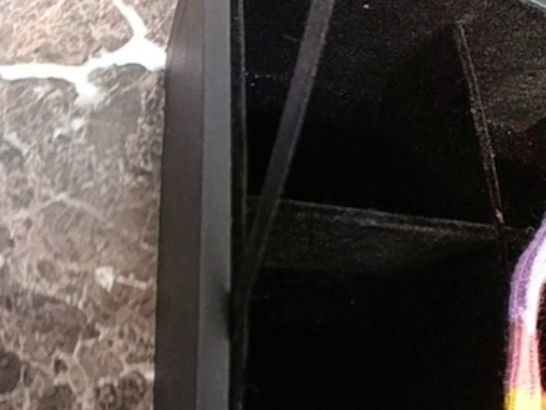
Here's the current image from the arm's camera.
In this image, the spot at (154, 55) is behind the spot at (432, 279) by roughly 2.9 cm.
